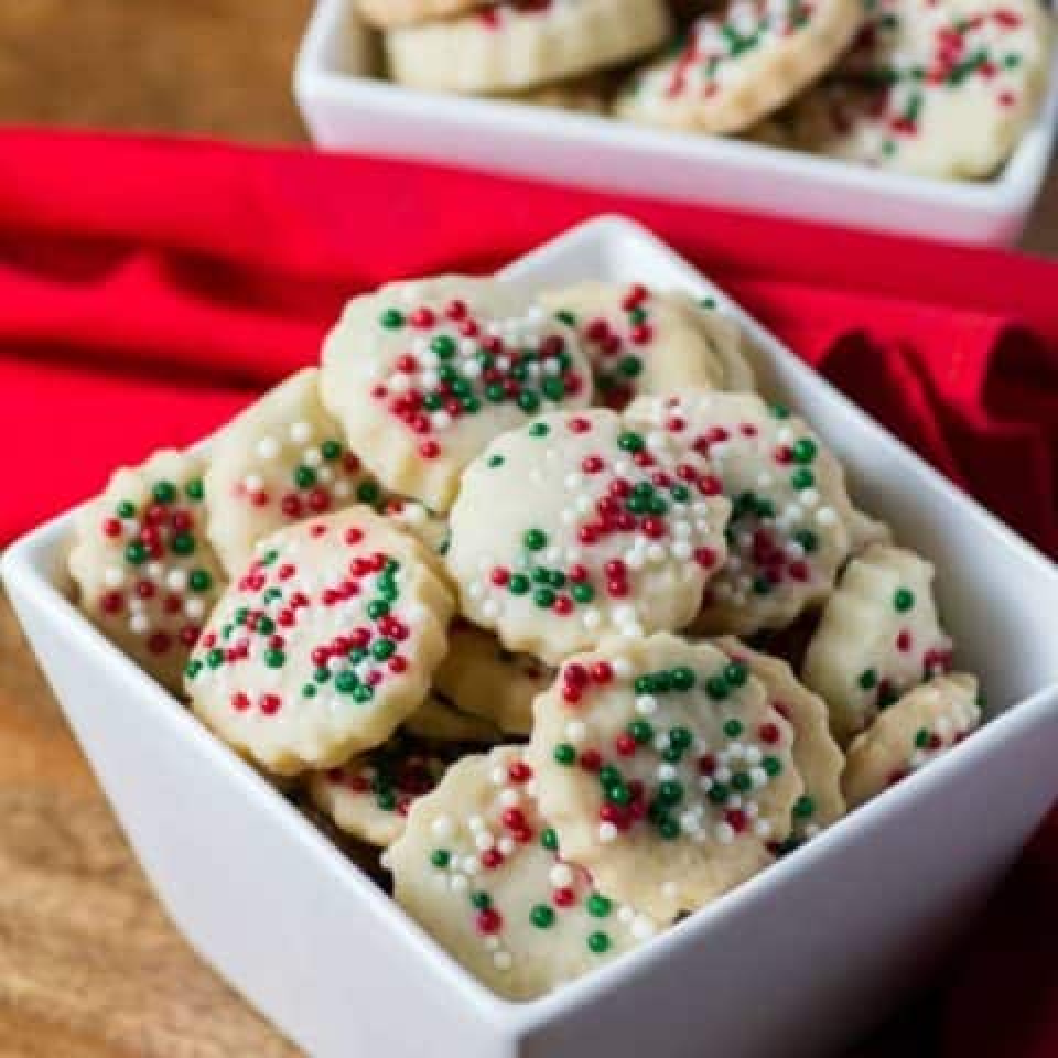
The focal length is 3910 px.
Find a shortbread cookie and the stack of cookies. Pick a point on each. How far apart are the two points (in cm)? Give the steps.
Shortbread cookie: at (664, 772), depth ≈ 54.0 cm
Stack of cookies: at (534, 613), depth ≈ 55.4 cm
Gap across the image ≈ 2.8 cm
Depth gap = 55.4 − 54.0 = 1.4 cm
Distance = √(gap across the image² + depth gap²) = √(2.8² + 1.4²) = 3.1 cm
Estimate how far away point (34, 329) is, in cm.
68.8
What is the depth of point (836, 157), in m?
0.705
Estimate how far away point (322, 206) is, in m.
0.697
